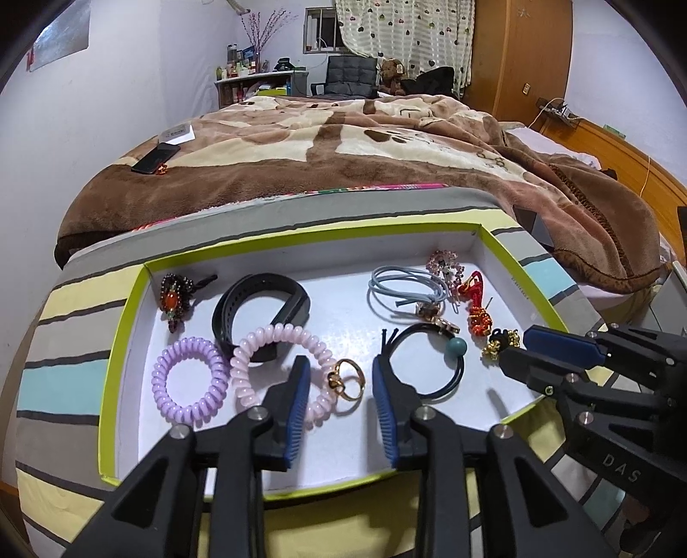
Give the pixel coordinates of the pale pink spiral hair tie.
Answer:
(283, 343)

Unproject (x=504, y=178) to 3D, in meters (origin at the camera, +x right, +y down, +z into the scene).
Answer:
(0.448, -0.317, 0.568)

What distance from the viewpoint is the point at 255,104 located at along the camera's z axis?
1.009 meters

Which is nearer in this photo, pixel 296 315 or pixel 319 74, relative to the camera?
pixel 296 315

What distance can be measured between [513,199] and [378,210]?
1.549 ft

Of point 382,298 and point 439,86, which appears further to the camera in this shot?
point 439,86

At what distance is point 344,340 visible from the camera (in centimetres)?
15.8

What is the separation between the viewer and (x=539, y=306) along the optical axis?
0.500 feet

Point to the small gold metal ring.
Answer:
(349, 379)

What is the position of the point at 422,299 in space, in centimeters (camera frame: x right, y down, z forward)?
(5.5, 0.3, 17.1)

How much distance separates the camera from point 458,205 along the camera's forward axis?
29.1 centimetres

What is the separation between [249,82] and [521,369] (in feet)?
8.799

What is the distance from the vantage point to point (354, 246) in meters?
0.193

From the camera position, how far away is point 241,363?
0.122 meters

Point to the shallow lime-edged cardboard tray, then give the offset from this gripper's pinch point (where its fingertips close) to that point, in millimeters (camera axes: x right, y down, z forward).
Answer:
(136, 358), offset (-128, 5, -4)

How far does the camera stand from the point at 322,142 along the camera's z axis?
61.2 cm

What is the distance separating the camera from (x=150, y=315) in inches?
6.09

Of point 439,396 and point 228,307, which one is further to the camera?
point 228,307

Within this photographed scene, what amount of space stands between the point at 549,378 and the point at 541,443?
0.059 m

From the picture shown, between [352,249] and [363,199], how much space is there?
10.7 cm
